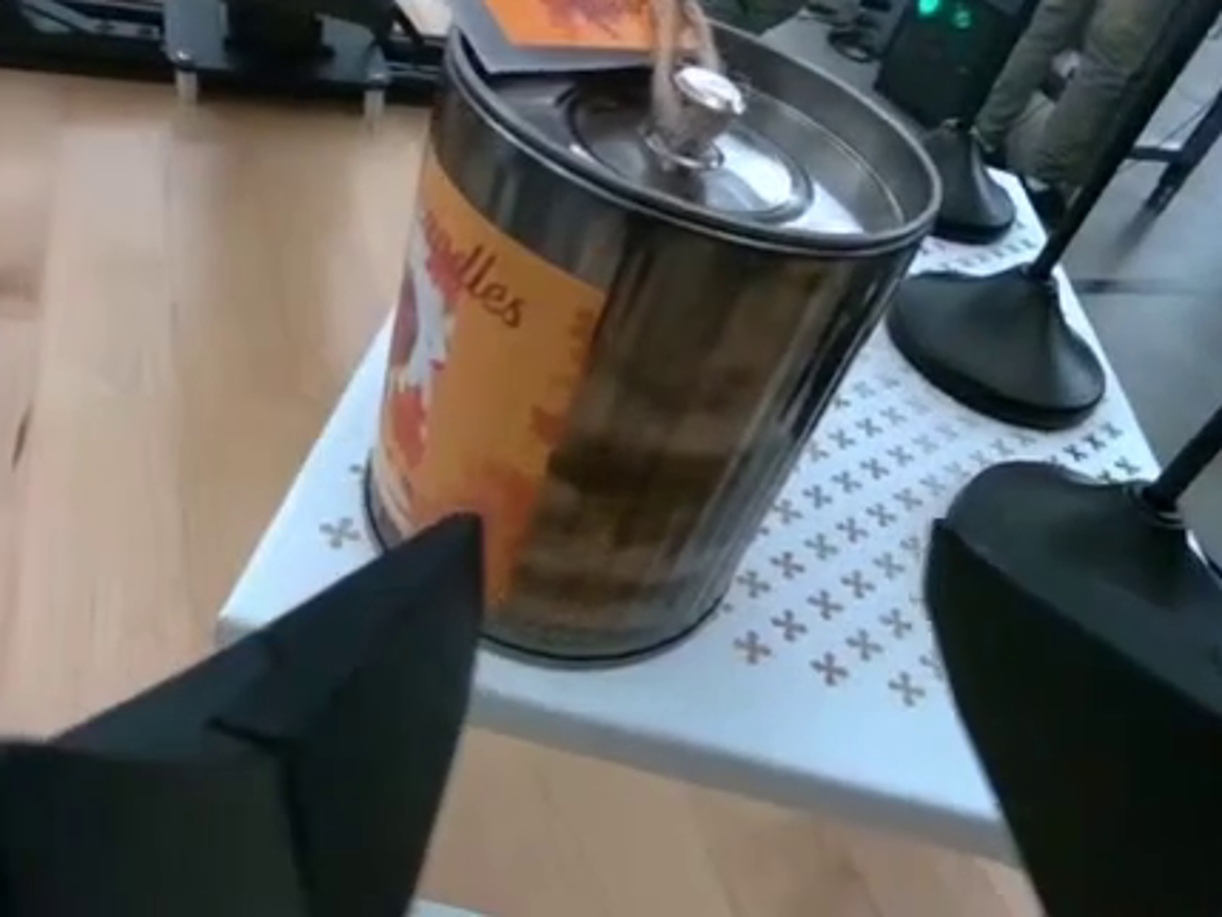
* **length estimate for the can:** 9.8 centimetres
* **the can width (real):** 6.7 centimetres
